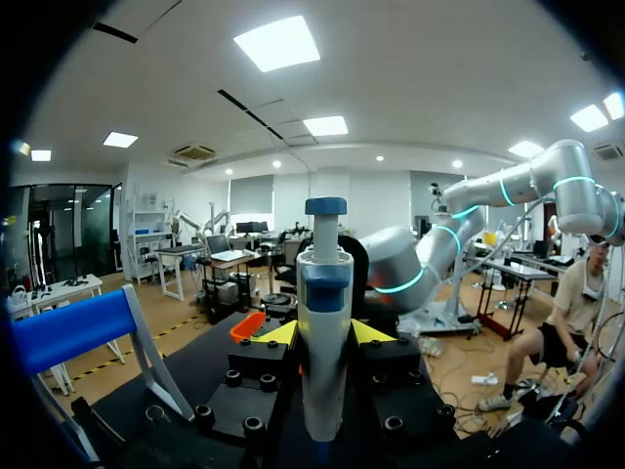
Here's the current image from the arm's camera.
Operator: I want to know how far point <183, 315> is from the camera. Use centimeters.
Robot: I'd say 209.2 cm.
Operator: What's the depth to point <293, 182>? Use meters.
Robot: Point <293, 182> sits about 5.425 m away.
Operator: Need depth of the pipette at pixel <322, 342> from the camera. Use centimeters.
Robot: That's 10.5 cm.
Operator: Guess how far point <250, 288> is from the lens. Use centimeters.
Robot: Approximately 287.3 cm.
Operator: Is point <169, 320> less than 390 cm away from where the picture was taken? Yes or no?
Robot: Yes.
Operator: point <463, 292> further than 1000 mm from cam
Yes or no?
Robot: Yes.
